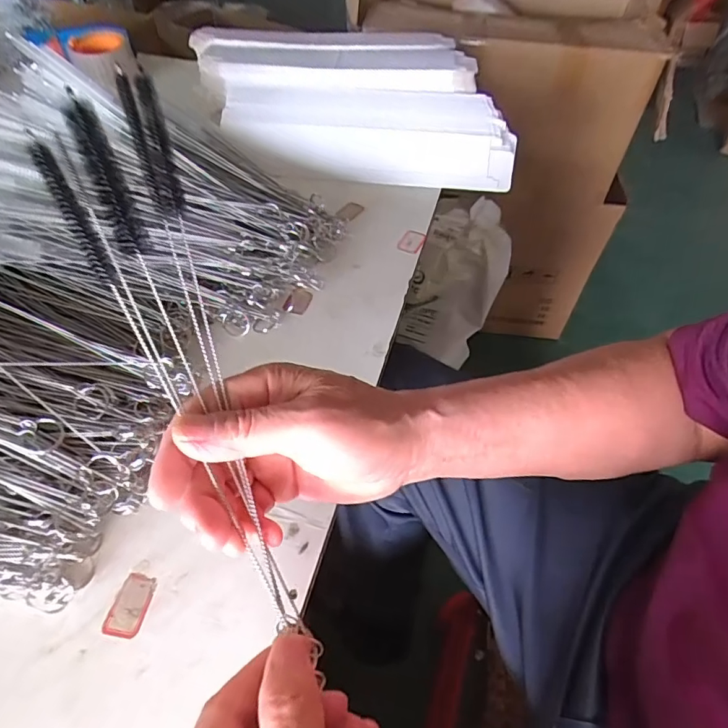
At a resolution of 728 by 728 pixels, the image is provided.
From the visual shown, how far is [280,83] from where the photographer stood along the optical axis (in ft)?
2.023

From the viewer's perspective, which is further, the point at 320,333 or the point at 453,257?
the point at 453,257

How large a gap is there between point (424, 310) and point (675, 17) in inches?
60.32

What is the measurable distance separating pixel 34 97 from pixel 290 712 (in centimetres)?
58.0

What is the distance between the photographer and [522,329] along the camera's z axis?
1.300 meters

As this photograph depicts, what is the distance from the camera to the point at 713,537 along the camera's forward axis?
253mm

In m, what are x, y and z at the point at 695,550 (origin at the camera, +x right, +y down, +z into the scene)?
(0.182, 0.102, 0.269)

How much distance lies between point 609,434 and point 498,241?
2.497 feet

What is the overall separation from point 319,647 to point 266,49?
72.0 centimetres

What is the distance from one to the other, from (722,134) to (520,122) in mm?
1398

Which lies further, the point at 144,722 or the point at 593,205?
the point at 593,205

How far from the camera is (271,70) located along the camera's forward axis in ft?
1.995

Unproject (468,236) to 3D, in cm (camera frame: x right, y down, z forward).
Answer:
(20.8, -25.2, 97.4)

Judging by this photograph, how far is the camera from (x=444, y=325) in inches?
42.42

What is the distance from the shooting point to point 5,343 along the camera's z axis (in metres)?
0.379

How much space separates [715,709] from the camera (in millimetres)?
229

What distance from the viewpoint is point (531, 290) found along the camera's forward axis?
1195mm

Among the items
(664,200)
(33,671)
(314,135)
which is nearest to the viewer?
(33,671)

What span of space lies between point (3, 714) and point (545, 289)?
1.182m

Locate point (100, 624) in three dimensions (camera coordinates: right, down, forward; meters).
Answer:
(-0.163, 0.162, 0.304)

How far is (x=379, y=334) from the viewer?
1.504 ft

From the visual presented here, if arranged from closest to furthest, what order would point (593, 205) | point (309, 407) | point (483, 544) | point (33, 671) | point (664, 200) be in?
point (309, 407) → point (33, 671) → point (483, 544) → point (593, 205) → point (664, 200)
